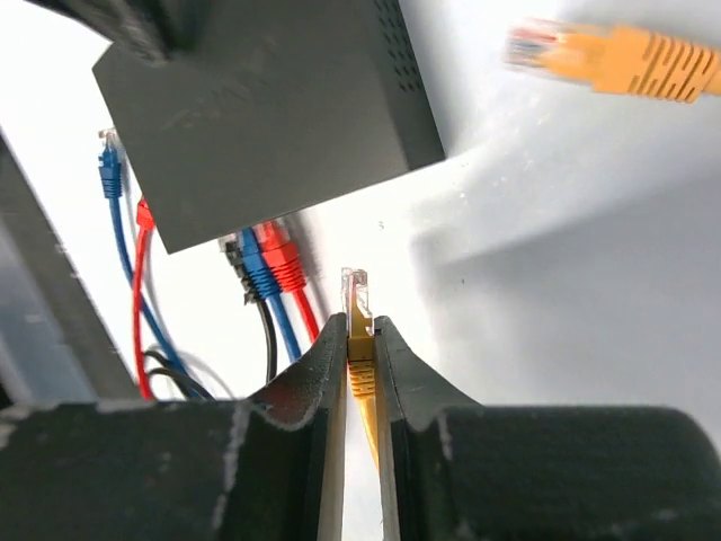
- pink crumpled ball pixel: not found
